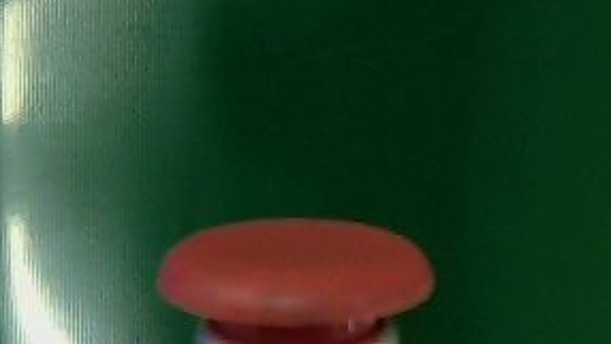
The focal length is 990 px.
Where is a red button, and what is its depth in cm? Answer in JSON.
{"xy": [342, 276], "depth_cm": 14.4}
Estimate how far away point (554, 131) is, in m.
0.273
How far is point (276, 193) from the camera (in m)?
0.277
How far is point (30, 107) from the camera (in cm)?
27.2
